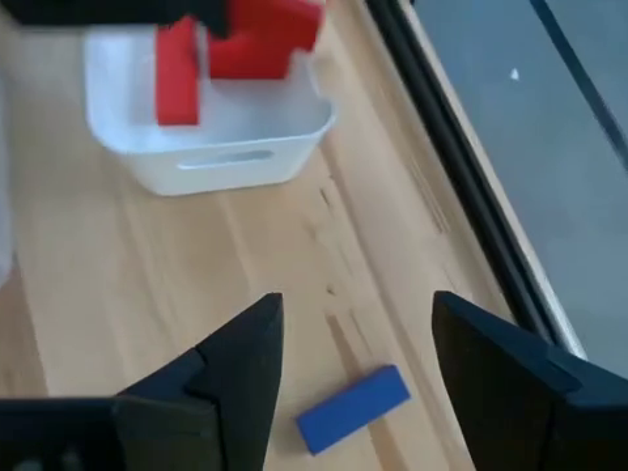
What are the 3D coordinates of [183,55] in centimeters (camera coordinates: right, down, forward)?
(-9.9, -13.6, 32.4)

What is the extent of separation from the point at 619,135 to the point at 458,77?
686 mm

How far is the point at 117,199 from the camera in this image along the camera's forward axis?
300 mm

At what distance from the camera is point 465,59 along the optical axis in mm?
1556

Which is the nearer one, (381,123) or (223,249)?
(223,249)

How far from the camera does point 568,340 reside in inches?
12.57

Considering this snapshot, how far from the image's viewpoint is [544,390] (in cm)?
6.0

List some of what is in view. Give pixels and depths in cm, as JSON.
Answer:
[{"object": "purple block", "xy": [352, 408], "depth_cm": 27.4}]

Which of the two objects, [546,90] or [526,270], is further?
[546,90]

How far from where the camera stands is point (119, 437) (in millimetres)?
37

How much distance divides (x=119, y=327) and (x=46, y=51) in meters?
0.218

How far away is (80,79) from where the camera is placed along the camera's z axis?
32.2cm

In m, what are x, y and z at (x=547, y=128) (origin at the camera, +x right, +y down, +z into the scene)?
(0.860, -0.392, 1.537)

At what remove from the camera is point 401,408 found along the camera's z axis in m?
0.294

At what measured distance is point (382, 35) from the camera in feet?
1.272

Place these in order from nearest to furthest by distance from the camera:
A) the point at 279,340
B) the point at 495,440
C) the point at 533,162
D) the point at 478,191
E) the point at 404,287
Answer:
the point at 495,440 → the point at 279,340 → the point at 404,287 → the point at 478,191 → the point at 533,162

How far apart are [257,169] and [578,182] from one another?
1.567 m

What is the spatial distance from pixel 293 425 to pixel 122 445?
263 mm
